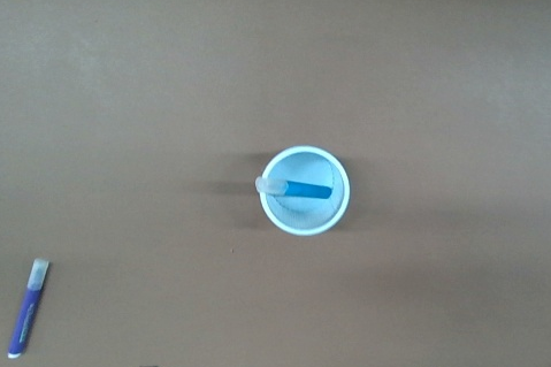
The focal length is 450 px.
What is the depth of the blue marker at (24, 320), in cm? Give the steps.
Actual size: about 13.2 cm
Endpoints: (13, 358), (43, 259)
Size in the image = sqrt((43 - 13)^2 + (358 - 259)^2) = 103 px
Distance from the camera = focal length * actual size / size in the image = 450 * 13.2 / 103 = 57.7 cm
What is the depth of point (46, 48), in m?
0.489
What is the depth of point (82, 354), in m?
0.565
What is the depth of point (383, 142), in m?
0.541
